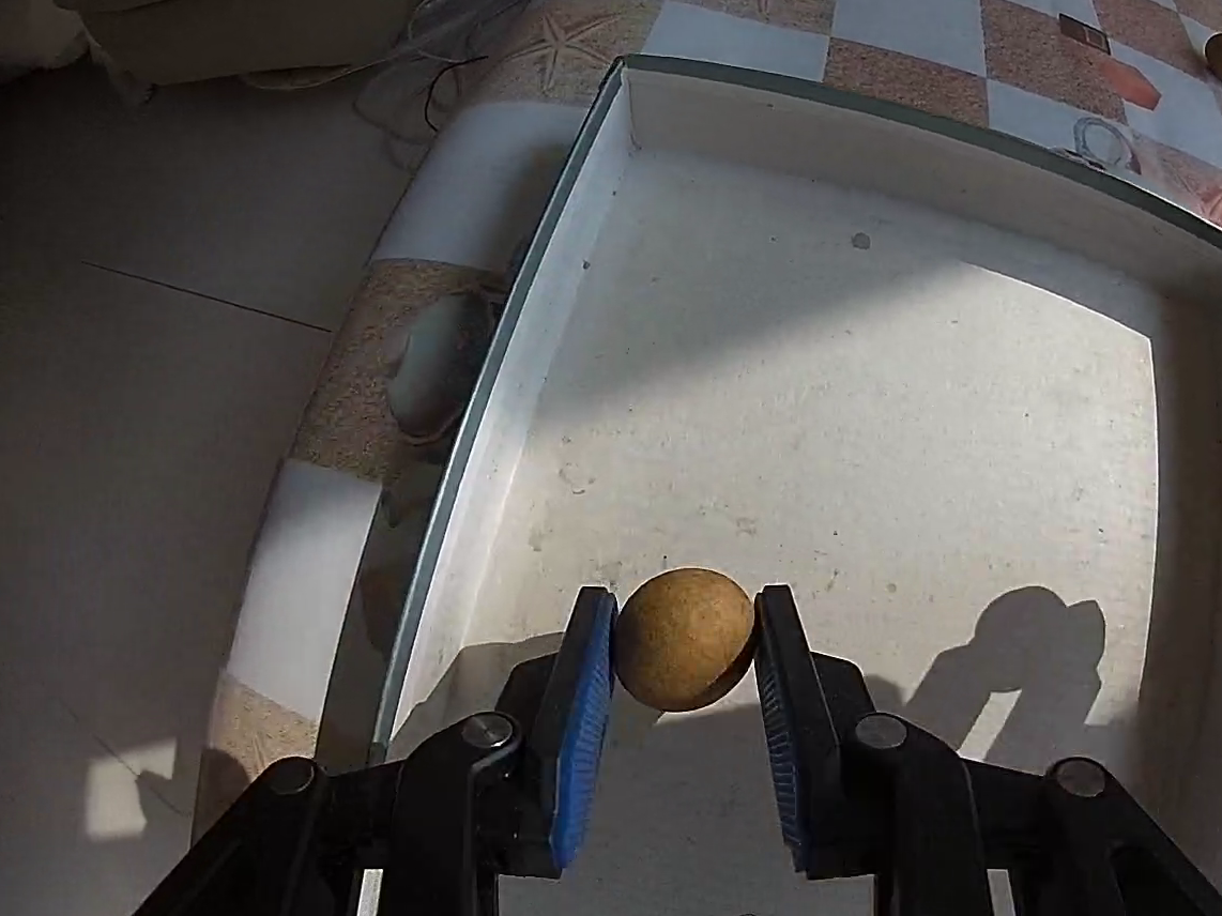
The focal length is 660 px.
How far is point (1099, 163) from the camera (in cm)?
19.2
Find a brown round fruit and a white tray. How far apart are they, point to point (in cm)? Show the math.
Brown round fruit: pixel (682, 634), depth ≈ 10.7 cm
White tray: pixel (937, 378), depth ≈ 16.5 cm
Offset across the image ≈ 8.2 cm
Depth offset = 16.5 − 10.7 = 5.8 cm
Straight-line distance = √(offset across the image² + depth offset²) = √(8.2² + 5.8²) = 10.0 cm
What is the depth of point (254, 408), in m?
0.795
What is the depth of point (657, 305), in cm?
17.3
